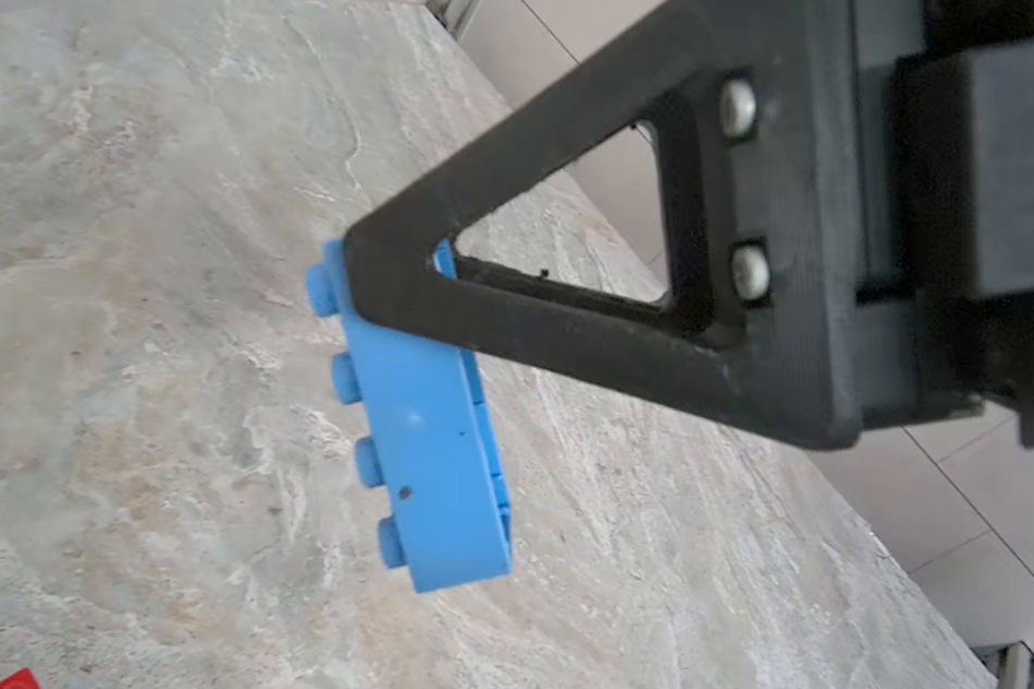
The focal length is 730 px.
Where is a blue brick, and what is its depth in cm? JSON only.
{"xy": [423, 453], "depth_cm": 14.1}
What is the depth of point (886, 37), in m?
0.095
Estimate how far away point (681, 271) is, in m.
0.125
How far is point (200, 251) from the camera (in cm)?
36.5
